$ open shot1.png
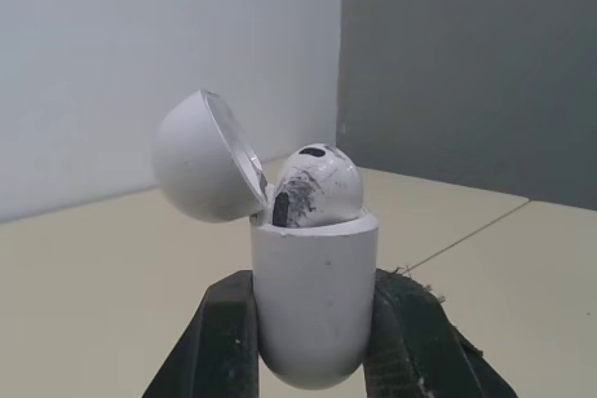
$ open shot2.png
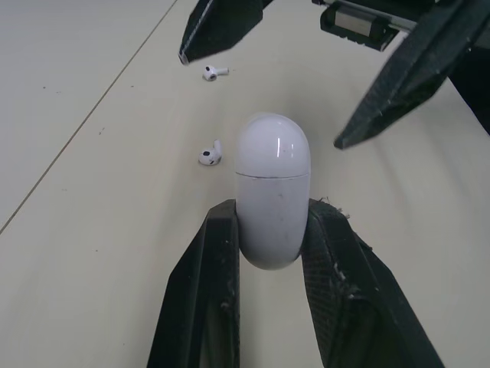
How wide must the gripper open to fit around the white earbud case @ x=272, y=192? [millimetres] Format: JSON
{"estimate_mm": 19}

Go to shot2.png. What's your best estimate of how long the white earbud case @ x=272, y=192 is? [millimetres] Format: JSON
{"estimate_mm": 42}

